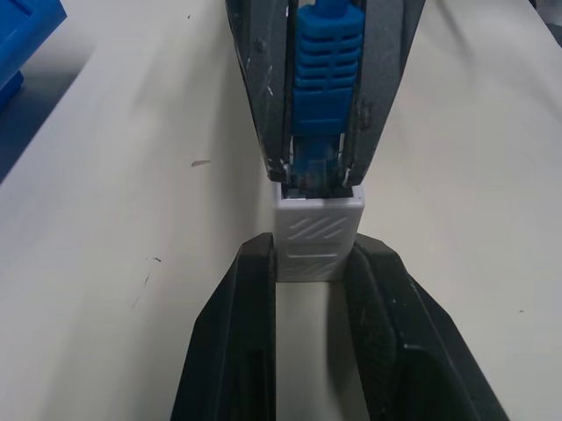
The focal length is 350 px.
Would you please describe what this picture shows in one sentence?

A small pale block sits between the two black gripper fingers at the bottom, while a dark gripper-like tool with blue ribbed parts reaches down to it from the top, above an off-white surface.

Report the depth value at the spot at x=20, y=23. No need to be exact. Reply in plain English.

Roughly 5 inches.

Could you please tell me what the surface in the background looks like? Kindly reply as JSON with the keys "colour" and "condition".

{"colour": "off-white", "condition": "mostly plain, with a few small dark marks"}

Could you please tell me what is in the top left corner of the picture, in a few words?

Part of a bright blue object

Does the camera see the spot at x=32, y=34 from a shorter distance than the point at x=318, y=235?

no

